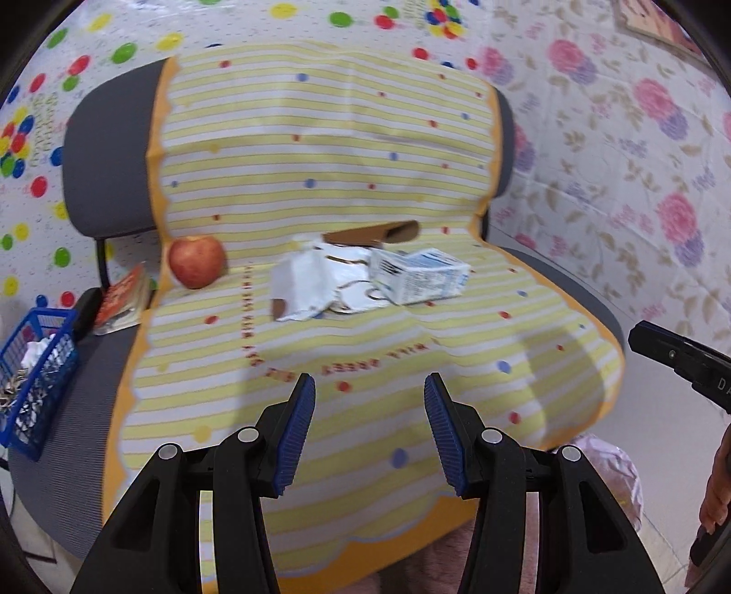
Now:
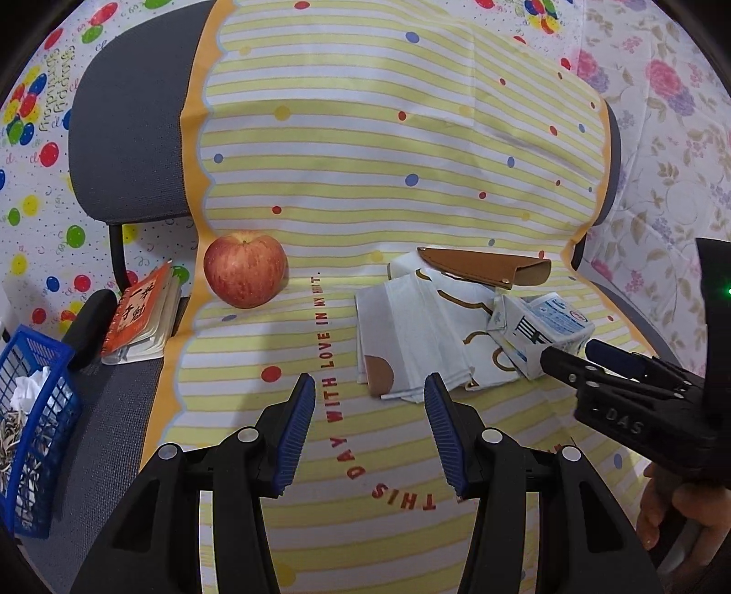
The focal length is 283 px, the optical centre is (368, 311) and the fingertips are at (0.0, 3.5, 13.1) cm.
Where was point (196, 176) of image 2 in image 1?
[159, 198]
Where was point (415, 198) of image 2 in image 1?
[316, 197]
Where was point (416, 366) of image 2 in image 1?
[303, 301]
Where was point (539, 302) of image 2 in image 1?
[415, 255]
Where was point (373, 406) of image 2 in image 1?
[273, 327]
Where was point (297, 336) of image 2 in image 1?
[230, 297]
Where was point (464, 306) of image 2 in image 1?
[346, 263]
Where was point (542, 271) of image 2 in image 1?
[411, 231]
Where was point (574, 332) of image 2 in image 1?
[436, 267]
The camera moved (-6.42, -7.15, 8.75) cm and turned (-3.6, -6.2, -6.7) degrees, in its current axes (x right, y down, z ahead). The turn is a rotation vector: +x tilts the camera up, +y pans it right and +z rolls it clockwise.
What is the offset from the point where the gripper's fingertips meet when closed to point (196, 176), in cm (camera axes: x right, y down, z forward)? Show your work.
Match in image 1: (159, 198)
Lens distortion: too large to triangulate
Depth ≈ 21.4 cm
Right of the camera ≈ -16.6 cm
Down from the camera ≈ -13.1 cm
Offset = (right, down, depth) - fingertips = (-16.6, -13.1, 21.4) - (0.0, 3.5, 13.1) = (-16.6, -16.6, 8.3) cm
Is that point where the fingertips would close? no
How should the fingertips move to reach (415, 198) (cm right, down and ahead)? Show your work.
Match in image 1: (316, 197)
Lens distortion: too large to triangulate
Depth ≈ 28.3 cm
Right of the camera ≈ 5.1 cm
Down from the camera ≈ -12.1 cm
Offset = (right, down, depth) - fingertips = (5.1, -12.1, 28.3) - (0.0, 3.5, 13.1) = (5.1, -15.6, 15.2) cm
Is that point where the fingertips would close? no
